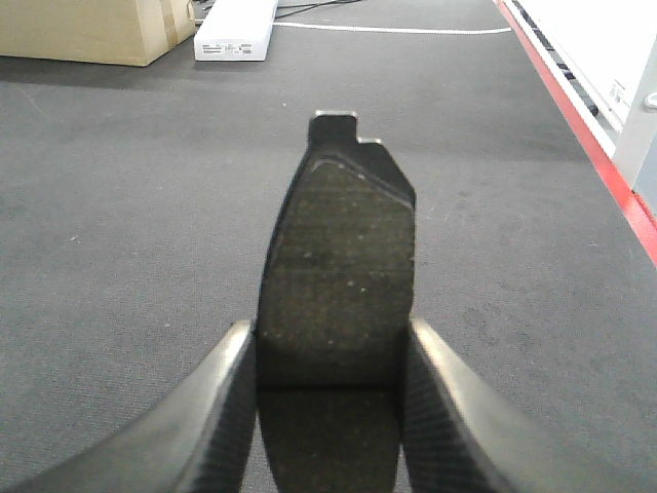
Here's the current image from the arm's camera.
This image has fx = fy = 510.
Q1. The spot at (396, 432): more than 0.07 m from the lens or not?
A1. yep

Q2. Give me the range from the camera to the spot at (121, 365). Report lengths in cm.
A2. Roughly 41.2 cm from the viewpoint.

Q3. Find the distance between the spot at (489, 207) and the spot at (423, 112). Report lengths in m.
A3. They're about 0.285 m apart.

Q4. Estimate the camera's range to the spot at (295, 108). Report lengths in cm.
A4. That's 84.0 cm.

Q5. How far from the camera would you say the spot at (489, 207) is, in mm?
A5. Estimated at 604 mm.

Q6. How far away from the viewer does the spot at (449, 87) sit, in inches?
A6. Its depth is about 36.2 in.

